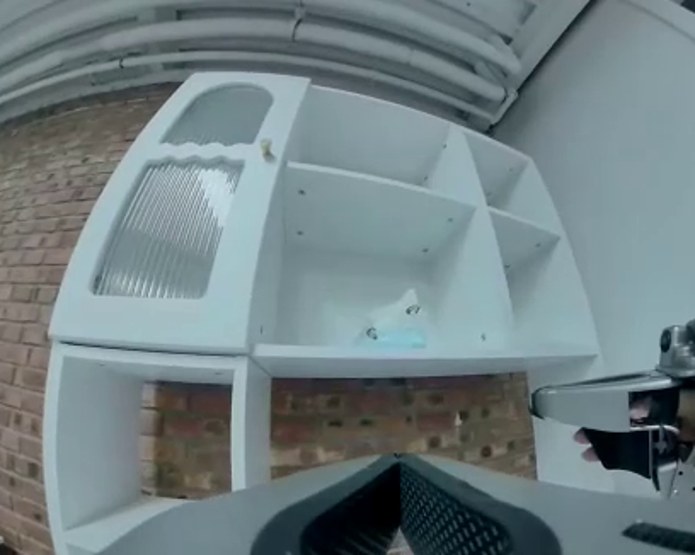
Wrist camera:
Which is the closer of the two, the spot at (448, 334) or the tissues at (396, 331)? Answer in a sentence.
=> The tissues at (396, 331) sits closer.
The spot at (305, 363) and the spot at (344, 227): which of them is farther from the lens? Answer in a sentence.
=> The more distant is the spot at (344, 227).
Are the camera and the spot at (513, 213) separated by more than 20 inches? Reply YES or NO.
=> YES
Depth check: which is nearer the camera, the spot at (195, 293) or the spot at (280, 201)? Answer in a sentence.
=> The spot at (195, 293) is closest.
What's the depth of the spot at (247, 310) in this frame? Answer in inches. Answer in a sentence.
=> The spot at (247, 310) sits about 11.7 inches away.
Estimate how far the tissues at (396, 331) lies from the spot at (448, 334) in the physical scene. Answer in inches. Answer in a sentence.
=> I'd say 9.4 inches.
